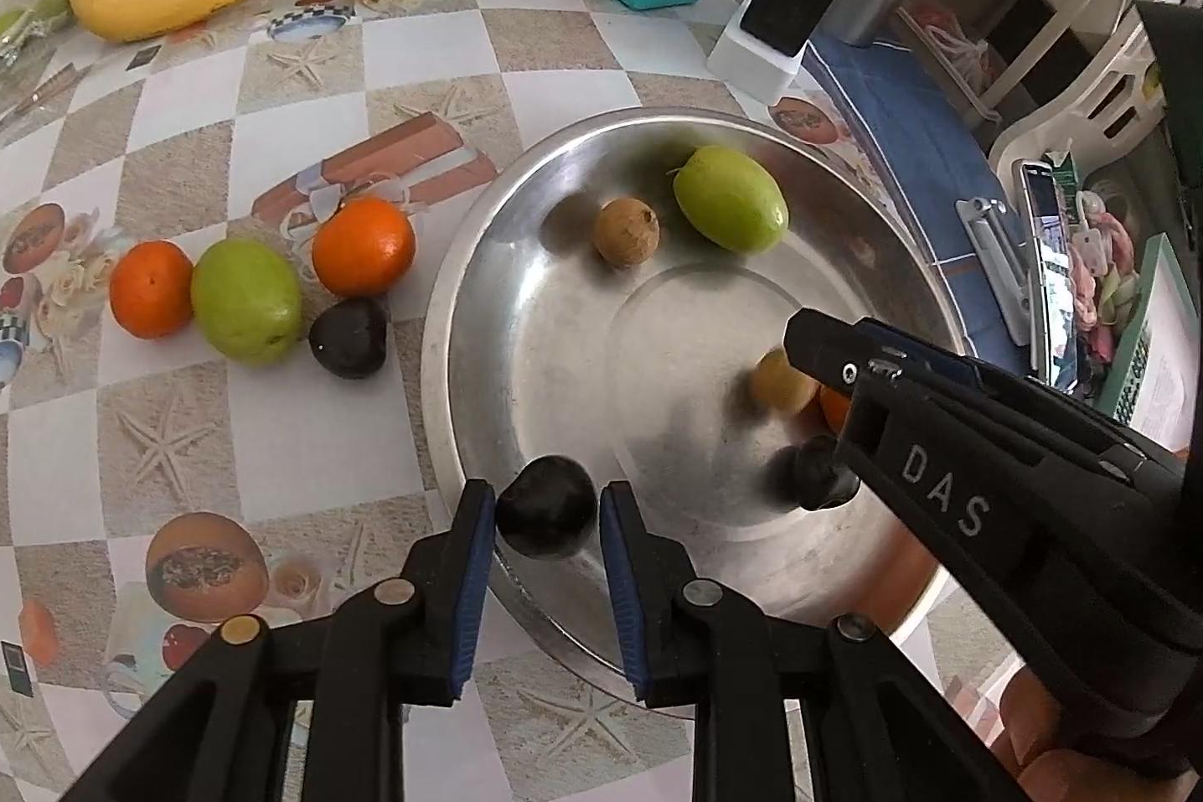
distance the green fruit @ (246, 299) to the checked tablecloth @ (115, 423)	8.6 centimeters
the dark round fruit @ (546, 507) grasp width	2.6 centimeters
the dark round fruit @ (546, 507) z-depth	11.5 centimeters
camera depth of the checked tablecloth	14.9 centimeters
